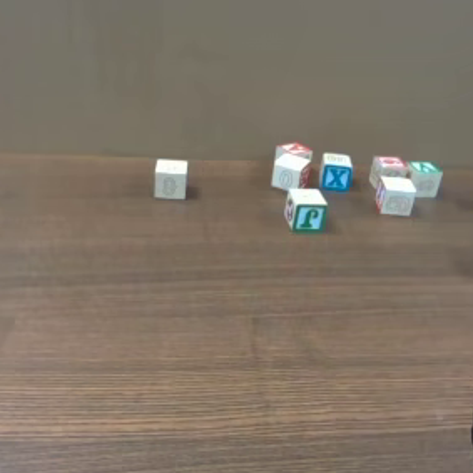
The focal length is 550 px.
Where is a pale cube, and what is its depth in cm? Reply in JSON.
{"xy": [171, 169], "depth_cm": 52.6}
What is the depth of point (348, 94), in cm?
61.9
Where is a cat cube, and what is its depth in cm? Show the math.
Position in the image: (305, 204)
Opposite edges: (284, 210), (326, 210)
Span in pixels = 326 - 284 = 42 px
True span: about 3.8 cm
Distance = focal length * true span / span in pixels = 550 * 3.8 / 42 = 49.8 cm
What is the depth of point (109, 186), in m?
0.550
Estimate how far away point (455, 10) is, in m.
0.585
